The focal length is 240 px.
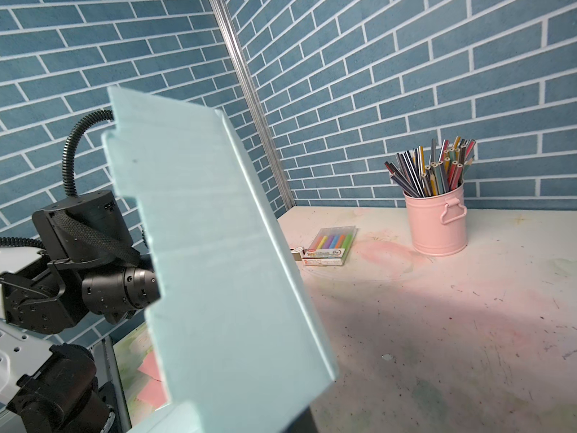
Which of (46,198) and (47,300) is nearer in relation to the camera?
(47,300)

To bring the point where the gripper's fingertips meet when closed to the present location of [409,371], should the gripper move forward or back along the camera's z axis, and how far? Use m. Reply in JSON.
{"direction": "forward", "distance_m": 0.221}

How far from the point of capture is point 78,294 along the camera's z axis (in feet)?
0.836

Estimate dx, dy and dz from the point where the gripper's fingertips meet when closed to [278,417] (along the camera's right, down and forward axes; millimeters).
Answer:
(3, -7, -33)

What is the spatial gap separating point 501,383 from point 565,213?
1.202 feet

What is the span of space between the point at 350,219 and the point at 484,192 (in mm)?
305

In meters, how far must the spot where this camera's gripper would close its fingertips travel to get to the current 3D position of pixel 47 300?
0.283

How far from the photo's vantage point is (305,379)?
0.216 ft

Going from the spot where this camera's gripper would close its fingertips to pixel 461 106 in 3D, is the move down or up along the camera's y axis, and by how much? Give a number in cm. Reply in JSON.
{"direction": "up", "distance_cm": 26.4}

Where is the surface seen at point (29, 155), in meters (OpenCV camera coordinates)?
(-0.591, -0.130, 0.532)

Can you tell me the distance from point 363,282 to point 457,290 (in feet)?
0.482

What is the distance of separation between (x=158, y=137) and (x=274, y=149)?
0.931 m

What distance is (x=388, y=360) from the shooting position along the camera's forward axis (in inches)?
13.19

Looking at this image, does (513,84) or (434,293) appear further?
(513,84)

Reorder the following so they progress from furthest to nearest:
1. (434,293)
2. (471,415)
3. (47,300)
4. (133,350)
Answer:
(133,350) → (434,293) → (471,415) → (47,300)

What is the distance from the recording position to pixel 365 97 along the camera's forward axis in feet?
2.125

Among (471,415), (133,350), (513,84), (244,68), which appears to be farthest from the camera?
(244,68)

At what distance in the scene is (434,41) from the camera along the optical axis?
510 mm

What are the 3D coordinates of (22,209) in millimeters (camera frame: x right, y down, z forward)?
(-603, -15, 525)

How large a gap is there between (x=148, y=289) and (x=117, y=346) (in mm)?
491

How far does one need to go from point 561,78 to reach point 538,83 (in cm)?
2.5

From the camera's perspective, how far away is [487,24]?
1.489 ft

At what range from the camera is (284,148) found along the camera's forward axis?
0.941 metres

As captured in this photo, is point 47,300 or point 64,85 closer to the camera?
point 47,300

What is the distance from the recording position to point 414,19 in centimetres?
51.6

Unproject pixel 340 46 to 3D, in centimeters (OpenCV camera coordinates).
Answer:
(12.9, -39.4, 63.1)

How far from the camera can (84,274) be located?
25.3cm
